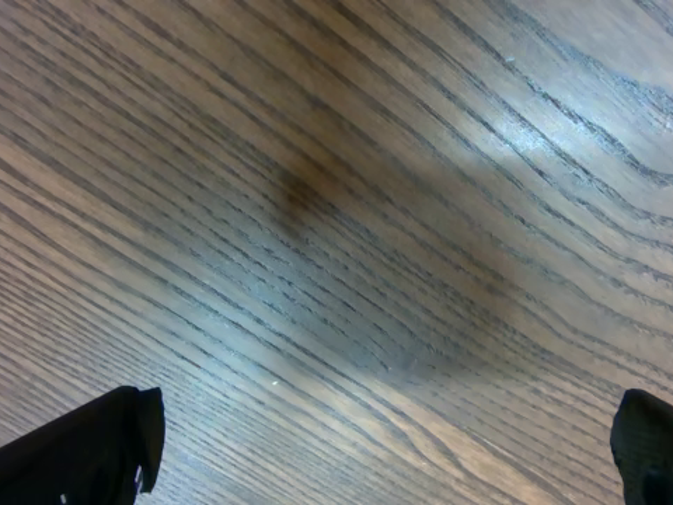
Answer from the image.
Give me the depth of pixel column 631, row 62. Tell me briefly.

Pixel column 631, row 62 appears at a camera distance of 10.5 cm.

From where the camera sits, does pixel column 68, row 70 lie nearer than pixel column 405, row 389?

Yes.

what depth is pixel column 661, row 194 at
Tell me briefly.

Along the camera's viewing axis, pixel column 661, row 194 is 11.5 cm out.

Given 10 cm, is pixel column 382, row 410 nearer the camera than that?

No.

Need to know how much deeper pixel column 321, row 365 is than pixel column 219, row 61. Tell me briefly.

The range offset of pixel column 321, row 365 beyond pixel column 219, row 61 is 2.9 cm.

